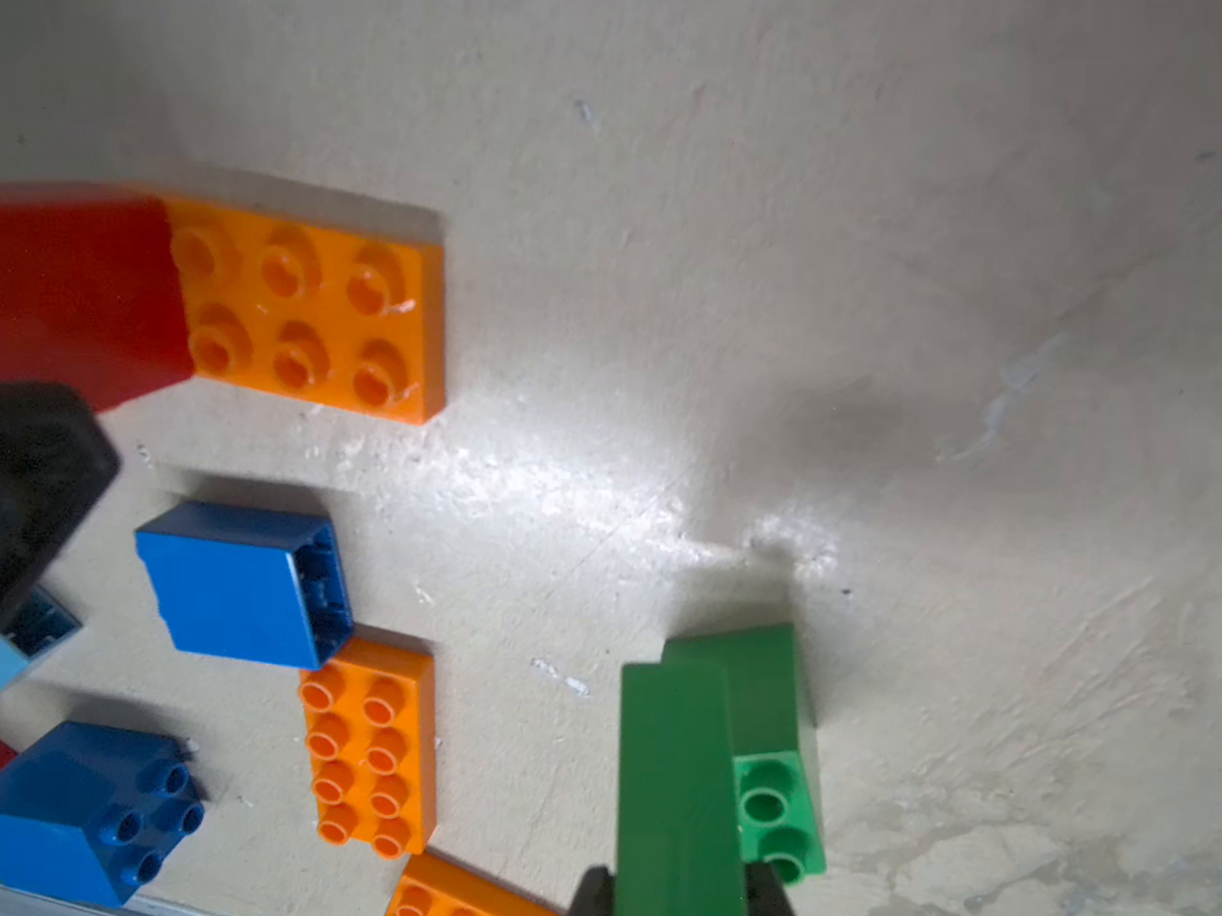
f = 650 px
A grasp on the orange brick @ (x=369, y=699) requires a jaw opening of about 1.3 inches.
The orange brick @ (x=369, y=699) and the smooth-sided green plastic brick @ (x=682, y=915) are 4.5 inches apart.
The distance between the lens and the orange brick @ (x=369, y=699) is 6.3 inches.
